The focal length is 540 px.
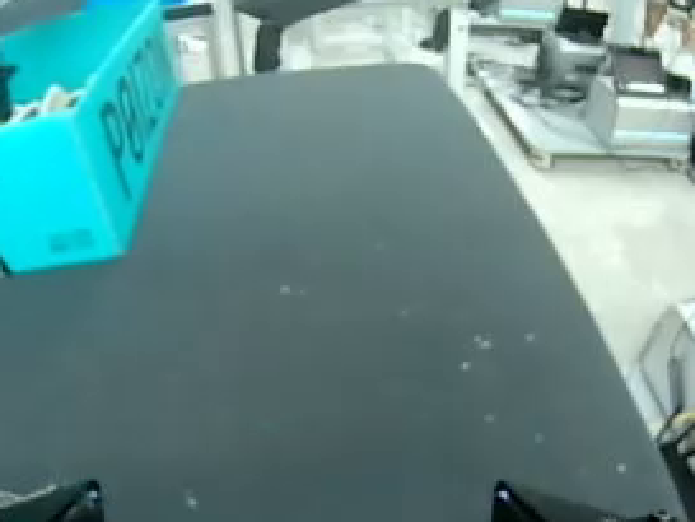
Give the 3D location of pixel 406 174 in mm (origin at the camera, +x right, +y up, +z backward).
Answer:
(63, 92, -569)

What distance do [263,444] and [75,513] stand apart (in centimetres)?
26.6

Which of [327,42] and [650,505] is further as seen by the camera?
[327,42]

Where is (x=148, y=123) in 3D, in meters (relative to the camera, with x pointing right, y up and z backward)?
(-0.221, 0.160, -0.570)

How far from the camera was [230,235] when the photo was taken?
1.639 ft

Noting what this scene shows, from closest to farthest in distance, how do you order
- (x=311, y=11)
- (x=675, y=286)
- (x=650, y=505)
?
(x=650, y=505) < (x=311, y=11) < (x=675, y=286)

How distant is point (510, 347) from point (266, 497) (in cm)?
21.0

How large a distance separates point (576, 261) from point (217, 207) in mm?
1294

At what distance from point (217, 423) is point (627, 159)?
6.748 ft

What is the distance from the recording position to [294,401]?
36.2 cm

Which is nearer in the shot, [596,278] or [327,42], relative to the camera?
[596,278]

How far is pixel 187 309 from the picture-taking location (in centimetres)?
42.9

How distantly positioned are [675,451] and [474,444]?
0.885 metres

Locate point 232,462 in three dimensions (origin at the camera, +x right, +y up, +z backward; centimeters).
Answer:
(-7.3, -13.0, -32.7)

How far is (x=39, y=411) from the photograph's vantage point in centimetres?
35.2

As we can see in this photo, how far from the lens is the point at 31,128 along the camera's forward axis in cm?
37.2

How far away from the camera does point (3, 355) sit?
1.289ft

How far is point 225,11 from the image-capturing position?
1336mm

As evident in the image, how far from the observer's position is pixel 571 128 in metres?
1.981

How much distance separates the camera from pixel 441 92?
0.734 meters

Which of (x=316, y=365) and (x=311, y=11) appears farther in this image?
(x=311, y=11)

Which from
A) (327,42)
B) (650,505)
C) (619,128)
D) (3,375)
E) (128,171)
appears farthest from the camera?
(327,42)

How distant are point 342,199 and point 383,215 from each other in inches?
1.87
